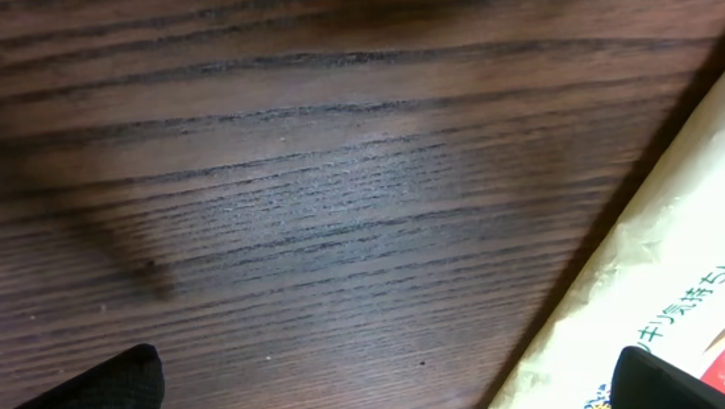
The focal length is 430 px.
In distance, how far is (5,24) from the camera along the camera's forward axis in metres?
0.065

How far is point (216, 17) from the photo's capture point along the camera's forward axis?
2.68 inches

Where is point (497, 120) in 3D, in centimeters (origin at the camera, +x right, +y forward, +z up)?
(2.7, 8.6, 1.7)

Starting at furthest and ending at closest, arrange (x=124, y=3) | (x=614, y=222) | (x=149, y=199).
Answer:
(x=614, y=222) → (x=149, y=199) → (x=124, y=3)

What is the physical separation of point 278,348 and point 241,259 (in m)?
0.037

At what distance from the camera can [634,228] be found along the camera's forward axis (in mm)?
102

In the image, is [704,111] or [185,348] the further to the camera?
[185,348]

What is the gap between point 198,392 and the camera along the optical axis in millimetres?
129

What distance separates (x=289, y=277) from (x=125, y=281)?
37 millimetres

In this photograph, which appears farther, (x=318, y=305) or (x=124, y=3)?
(x=318, y=305)

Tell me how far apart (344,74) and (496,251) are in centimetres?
6.2

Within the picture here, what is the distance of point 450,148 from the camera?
8.9 cm

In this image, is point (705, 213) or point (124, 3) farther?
point (705, 213)

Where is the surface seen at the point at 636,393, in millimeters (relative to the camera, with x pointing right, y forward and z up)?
(51, 76, -35)

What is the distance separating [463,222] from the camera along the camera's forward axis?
10.2 cm

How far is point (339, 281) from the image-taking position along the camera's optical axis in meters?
0.108

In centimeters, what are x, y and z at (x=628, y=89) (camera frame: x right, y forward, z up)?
(5.4, 8.6, 2.4)

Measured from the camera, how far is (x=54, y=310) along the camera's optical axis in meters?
0.101

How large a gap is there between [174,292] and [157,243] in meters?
0.016

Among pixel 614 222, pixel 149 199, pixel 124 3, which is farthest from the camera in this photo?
pixel 614 222

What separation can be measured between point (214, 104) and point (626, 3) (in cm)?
7.5

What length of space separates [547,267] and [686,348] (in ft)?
0.193

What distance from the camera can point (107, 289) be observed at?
0.099 metres
